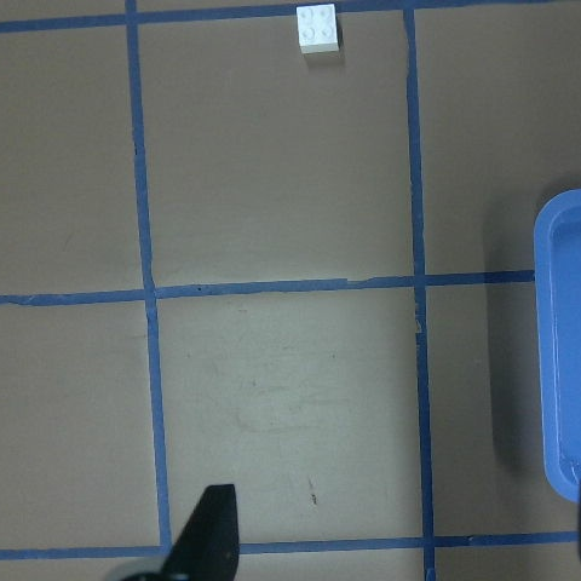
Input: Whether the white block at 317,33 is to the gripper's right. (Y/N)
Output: N
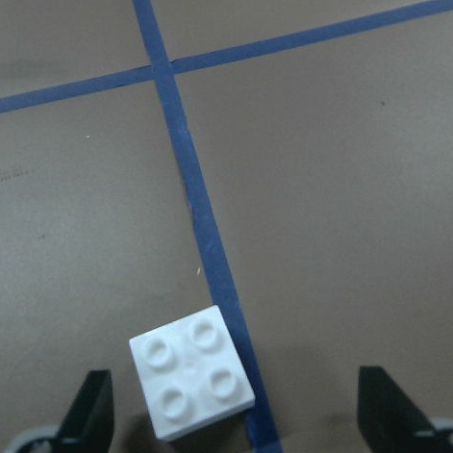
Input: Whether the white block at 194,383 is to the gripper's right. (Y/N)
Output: N
